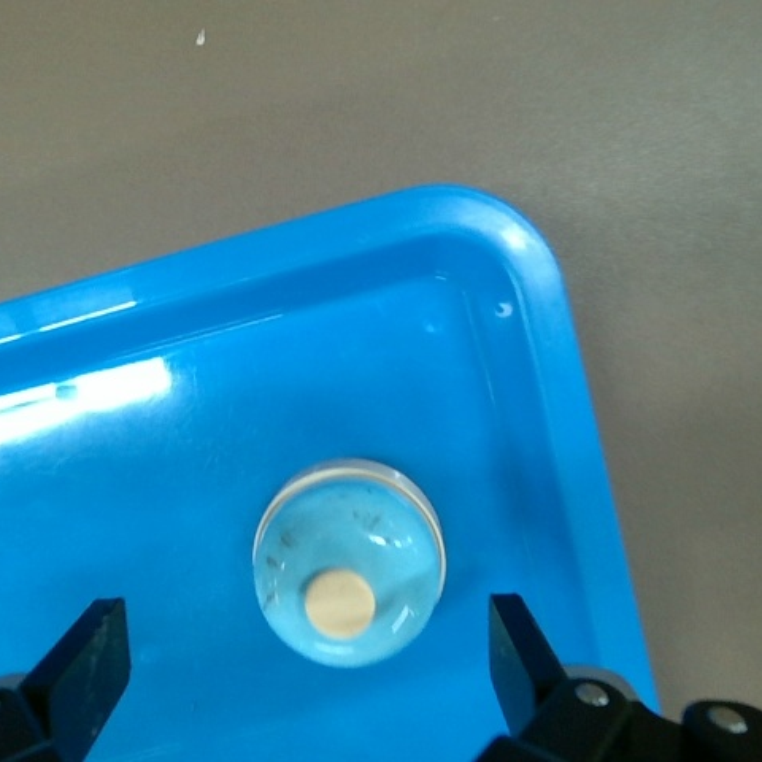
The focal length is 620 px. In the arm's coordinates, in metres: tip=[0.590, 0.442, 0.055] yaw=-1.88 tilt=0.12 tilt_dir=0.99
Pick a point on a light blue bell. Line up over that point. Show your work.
Light blue bell: pixel (346, 562)
Where the gripper would land: (315, 587)
Error right in the picture ≈ 0.009 m
Error up in the picture ≈ 0.006 m
Picture right, in the arm's axes = (cos(yaw), sin(yaw)) = (cos(-1.88), sin(-1.88)) = (-0.304, -0.953)
Picture up, in the arm's axes = (-sin(yaw), cos(yaw)) = (0.953, -0.304)
Move = error right · picture right + error up · picture up = 0.009 · (-0.304, -0.953) + 0.006 · (0.953, -0.304) = (0.003, -0.010) m
New position = tip + move = (0.590, 0.442) + (0.003, -0.010) = (0.593, 0.432) m
Length of the move = √(0.003² + (-0.010)²) = 0.010 m
Lined up already (within 0.02 m)? 0.010 < 0.02, so yes
